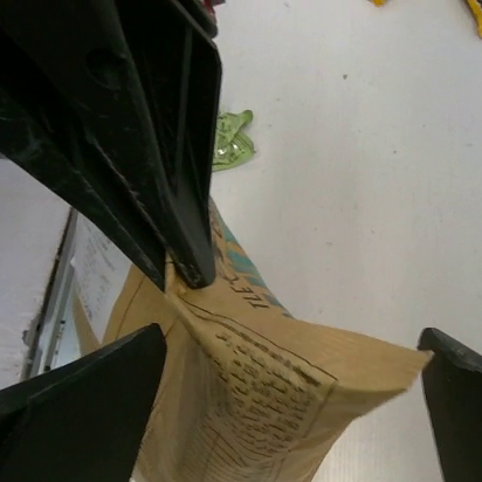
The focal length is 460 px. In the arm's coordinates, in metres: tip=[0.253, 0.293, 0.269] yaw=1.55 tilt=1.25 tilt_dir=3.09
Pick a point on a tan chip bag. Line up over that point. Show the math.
Tan chip bag: at (264, 386)
Spot straight below the gripper: (291, 338)
Error right in the image ≈ -0.008 m
Error up in the image ≈ -0.019 m
Image right, in the arm's axes = (cos(yaw), sin(yaw)) = (cos(1.55), sin(1.55)) = (0.021, 1.000)
Image up, in the arm's axes = (-sin(yaw), cos(yaw)) = (-1.000, 0.021)
Move = error right × image right + error up × image up = -0.008 × (0.021, 1.000) + (-0.019) × (-1.000, 0.021) = (0.019, -0.008) m
Goal = tip + move = (0.253, 0.293) + (0.019, -0.008) = (0.272, 0.285) m
Distance to move = √(0.019² + (-0.008)²) = 0.021 m
Lined up before moving (within 0.02 m)? 0.021 ≥ 0.02, so no
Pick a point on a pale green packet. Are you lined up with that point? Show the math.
Pale green packet: at (233, 146)
Spot straight below the gripper: (291, 338)
Error right in the image ≈ -0.048 m
Error up in the image ≈ 0.250 m
Image right, in the arm's axes = (cos(yaw), sin(yaw)) = (cos(1.55), sin(1.55)) = (0.021, 1.000)
Image up, in the arm's axes = (-sin(yaw), cos(yaw)) = (-1.000, 0.021)
Move = error right × image right + error up × image up = -0.048 × (0.021, 1.000) + 0.250 × (-1.000, 0.021) = (-0.251, -0.043) m
Goal = tip + move = (0.253, 0.293) + (-0.251, -0.043) = (0.002, 0.250) m
Distance to move = √((-0.251)² + (-0.043)²) = 0.255 m
Lined up (within 0.02 m)? 0.255 ≥ 0.02, so no
